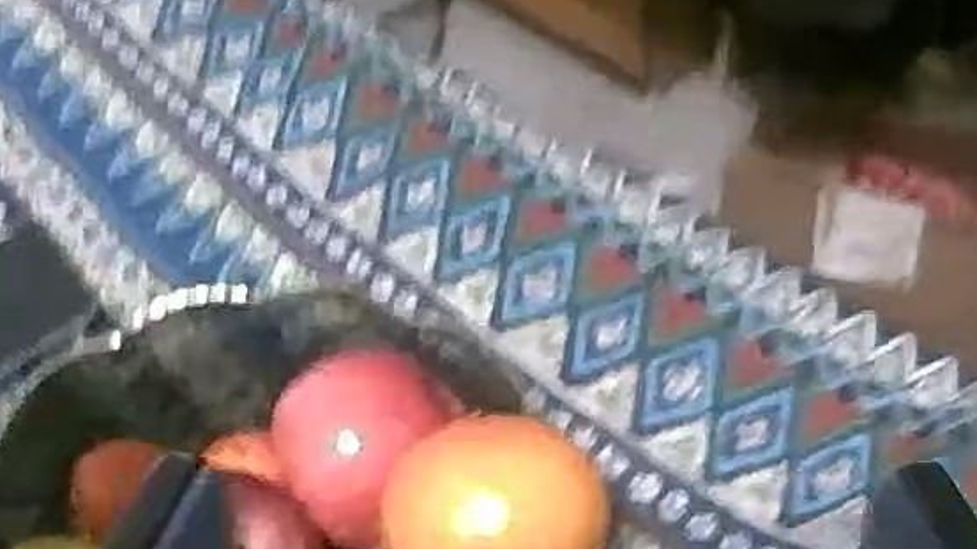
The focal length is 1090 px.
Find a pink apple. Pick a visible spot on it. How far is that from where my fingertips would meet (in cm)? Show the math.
Where the fingertips would meet: pixel (555, 501), depth ≈ 12.9 cm
Pink apple: pixel (341, 426), depth ≈ 34.6 cm
Ahead = object depth - fingertip depth = 34.6 - 12.9 = 21.7 cm
Right of the fingertips ≈ -6.8 cm
Down from the fingertips ≈ 3.7 cm
Straight-line distance = sqrt(ahead^2 + right^2 + down^2) = sqrt(21.7^2 + (-6.8)^2 + 3.7^2) = 23.0 cm
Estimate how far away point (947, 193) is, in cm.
75.1
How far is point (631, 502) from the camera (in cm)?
38.9
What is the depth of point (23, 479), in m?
0.382
